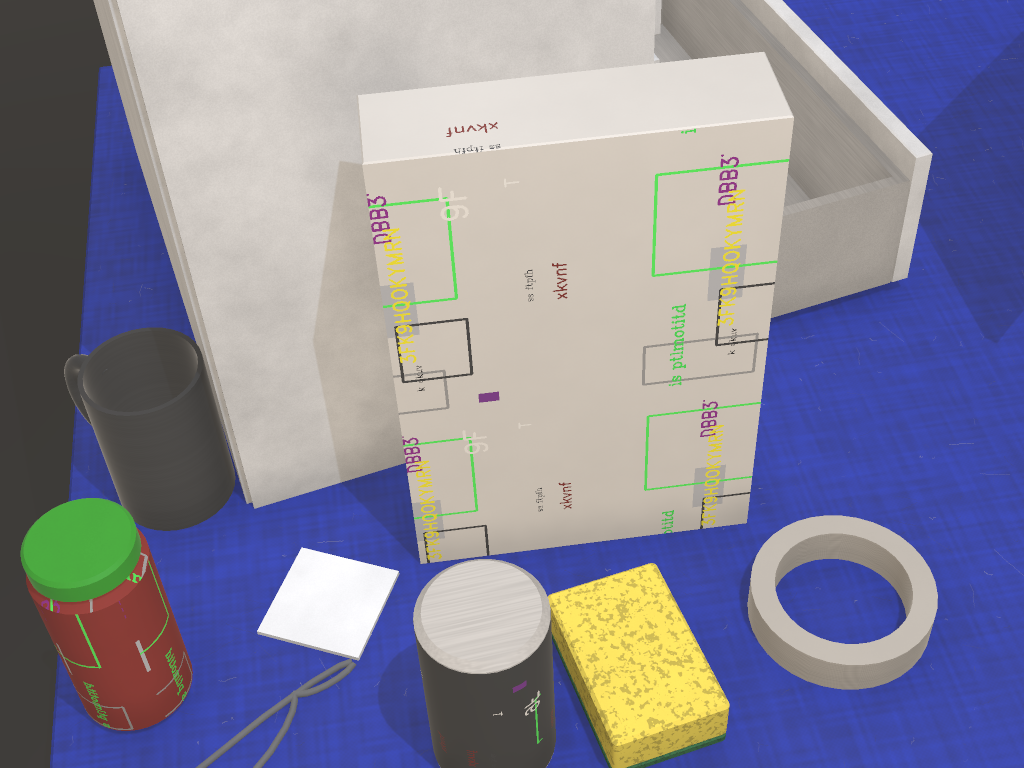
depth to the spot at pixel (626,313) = 0.73 m.
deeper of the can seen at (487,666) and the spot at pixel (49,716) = The spot at pixel (49,716).
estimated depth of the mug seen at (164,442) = 0.83 m.
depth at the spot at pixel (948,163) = 1.10 m.
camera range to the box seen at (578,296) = 0.72 m.
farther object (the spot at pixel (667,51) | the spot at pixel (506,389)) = The spot at pixel (667,51).
